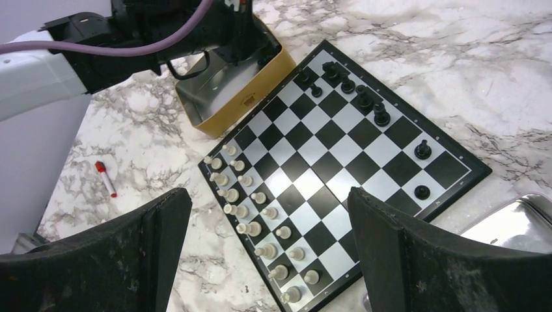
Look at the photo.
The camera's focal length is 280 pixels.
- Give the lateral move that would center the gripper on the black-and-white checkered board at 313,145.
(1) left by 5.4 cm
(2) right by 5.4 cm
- 2
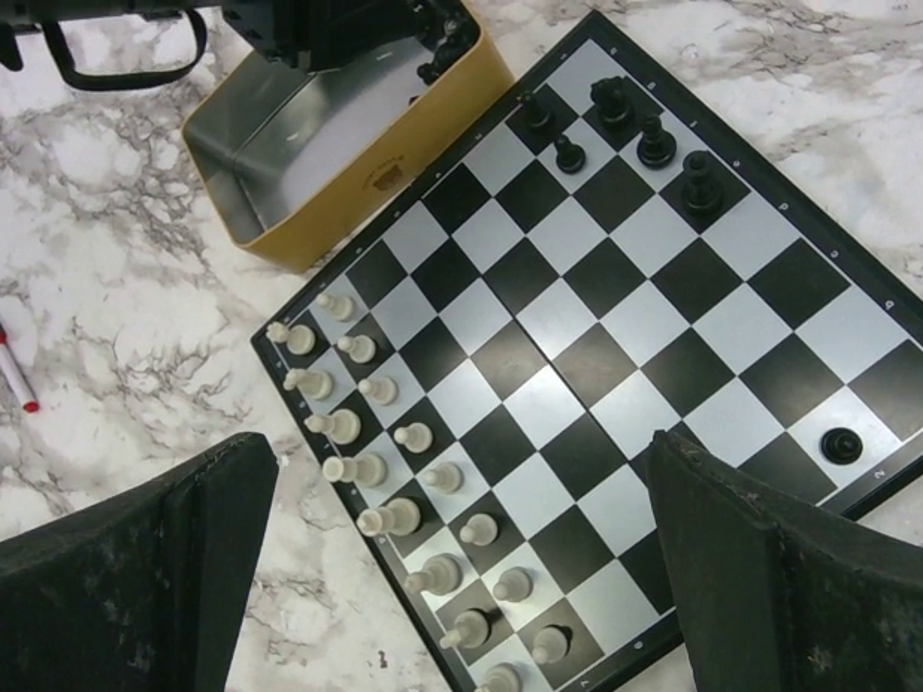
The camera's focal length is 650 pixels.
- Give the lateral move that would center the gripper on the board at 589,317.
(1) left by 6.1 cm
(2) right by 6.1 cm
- 2
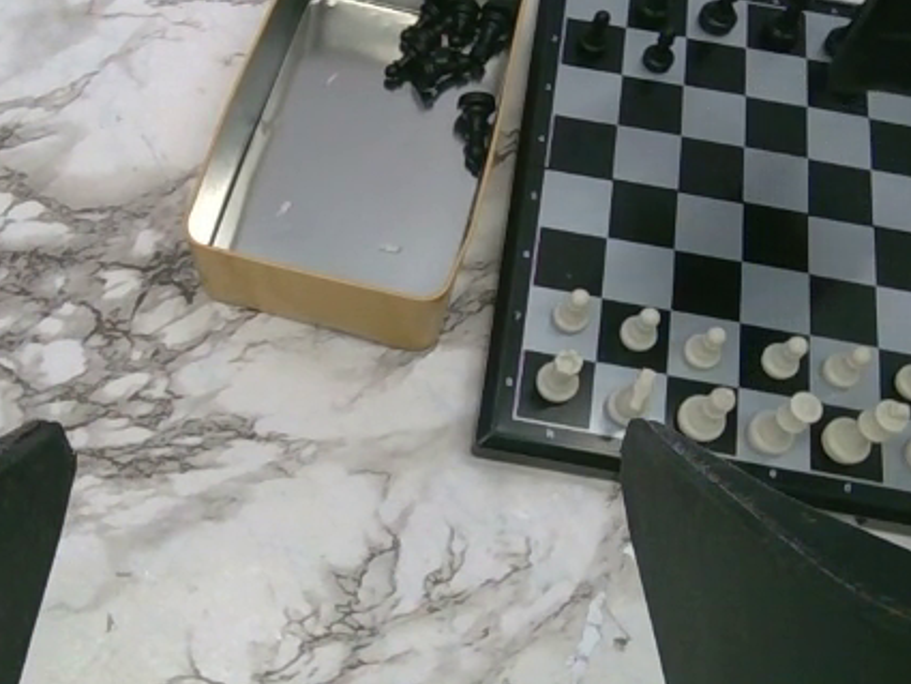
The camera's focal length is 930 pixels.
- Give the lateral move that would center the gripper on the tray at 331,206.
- left by 1.8 cm
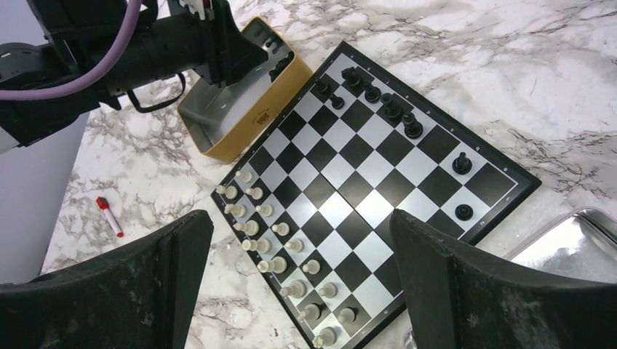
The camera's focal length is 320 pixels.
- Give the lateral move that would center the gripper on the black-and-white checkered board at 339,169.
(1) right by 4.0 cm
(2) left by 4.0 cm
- 1
